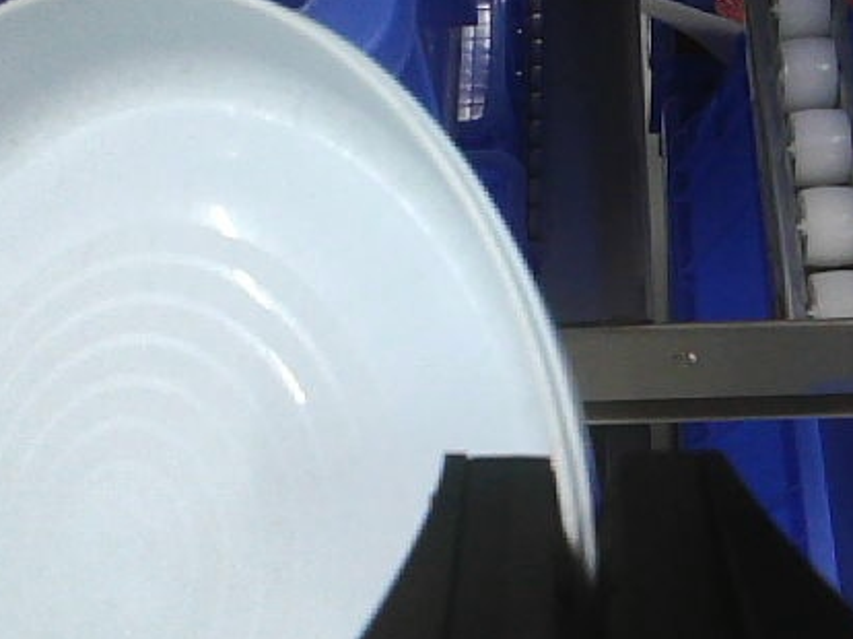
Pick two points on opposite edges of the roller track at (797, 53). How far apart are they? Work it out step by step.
Real size ~ 3.9 cm
Edge pixels: (751, 60), (849, 47)
Apparent size = sqrt((849 - 751)**2 + (60 - 47)**2) = 99 px
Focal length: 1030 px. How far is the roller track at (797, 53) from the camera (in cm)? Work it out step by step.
Distance = focal length * real size / apparent size = 1030 * 3.9 / 99 = 40.6 cm
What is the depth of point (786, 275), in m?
0.37
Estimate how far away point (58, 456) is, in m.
0.16
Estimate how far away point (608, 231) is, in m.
0.35
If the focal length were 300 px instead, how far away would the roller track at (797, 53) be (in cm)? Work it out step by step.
Distance = focal length * real size / apparent size = 300 * 3.9 / 99 = 11.8 cm
